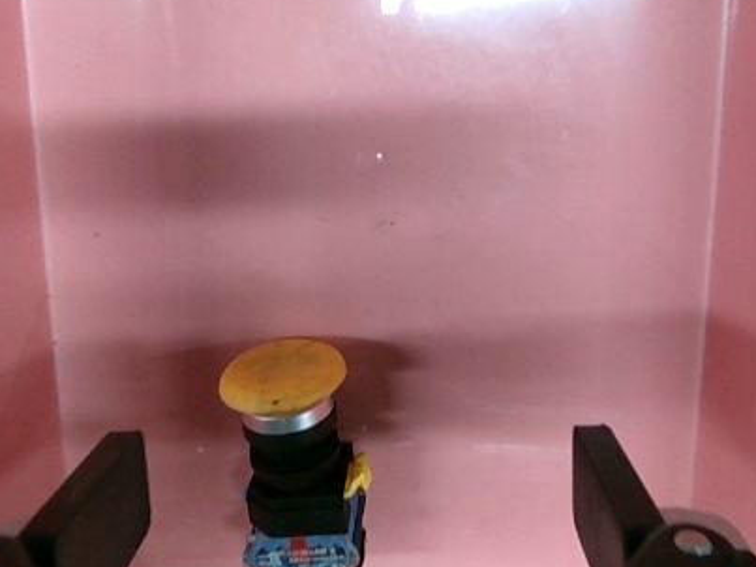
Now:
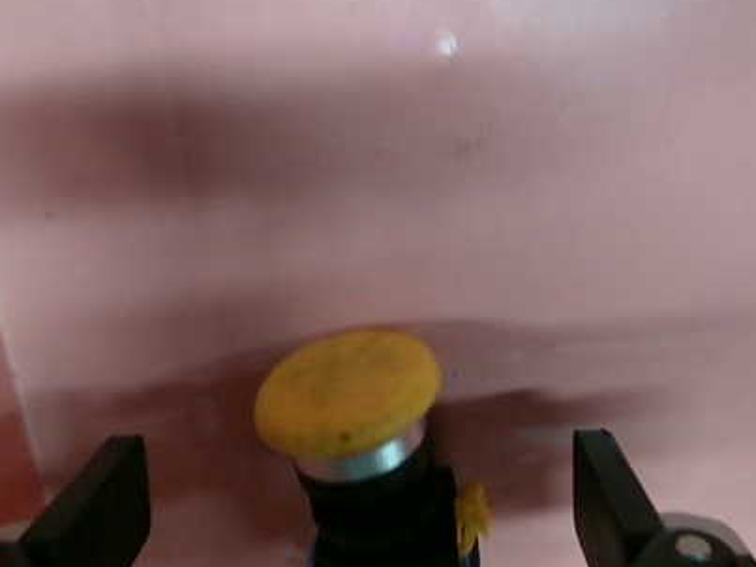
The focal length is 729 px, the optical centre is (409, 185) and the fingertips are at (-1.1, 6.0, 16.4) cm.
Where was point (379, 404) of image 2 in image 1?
[301, 385]
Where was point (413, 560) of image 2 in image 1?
[313, 495]
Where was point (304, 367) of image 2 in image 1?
[257, 357]
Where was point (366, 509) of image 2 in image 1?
[285, 456]
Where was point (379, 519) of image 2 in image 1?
[294, 464]
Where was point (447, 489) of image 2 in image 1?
[344, 454]
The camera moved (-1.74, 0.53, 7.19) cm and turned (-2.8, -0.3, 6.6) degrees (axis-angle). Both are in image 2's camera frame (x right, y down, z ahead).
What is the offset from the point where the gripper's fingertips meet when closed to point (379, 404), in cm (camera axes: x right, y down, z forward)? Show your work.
Match in image 1: (301, 385)
Lens distortion: small
With the camera's turn undone = (301, 385) rotated by (2.8, 0.3, -6.6) degrees = (328, 358)
Disparity in x = 328 − 379 = -51 px
Pixels from centre = 328 − 409 = -81 px
Depth = (focal length × move right − pixels from centre × move ahead) ÷ disparity = (729 × (-1.74) − (-81) × 7.19) ÷ (-51) = (-1268.46 − (-582.39)) ÷ (-51) = -686.07 ÷ (-51) = 13.5 cm
Right of the camera = (x − centre x) × depth ÷ focal length = (379 − 409) × 13.5 ÷ 729 = -0.6 cm
Down from the camera = (y − centre y) × depth ÷ focal length = (404 − 185) × 13.5 ÷ 729 = 4.1 cm
Offset = (right, down, depth) − fingertips = (-0.6, 4.1, 13.5) − (-1.1, 6.0, 16.4) = (0.5, -1.9, -2.9) cm
Between the fingers? no
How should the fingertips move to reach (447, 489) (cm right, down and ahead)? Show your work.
Match in image 1: (344, 454)
Lens distortion: small
With the camera's turn undone = (344, 454) rotated by (2.8, 0.3, -6.6) degrees = (378, 420)
Disparity in x = 378 − 447 = -69 px
Pixels from centre = 378 − 409 = -31 px
Depth = (focal length × move right − pixels from centre × move ahead) ÷ disparity = (729 × (-1.74) − (-31) × 7.19) ÷ (-69) = (-1268.46 − (-222.89)) ÷ (-69) = -1045.57 ÷ (-69) = 15.2 cm
Right of the camera = (x − centre x) × depth ÷ focal length = (447 − 409) × 15.2 ÷ 729 = 0.8 cm
Down from the camera = (y − centre y) × depth ÷ focal length = (489 − 185) × 15.2 ÷ 729 = 6.3 cm
Offset = (right, down, depth) − fingertips = (0.8, 6.3, 15.2) − (-1.1, 6.0, 16.4) = (1.9, 0.3, -1.2) cm
Between the fingers? yes
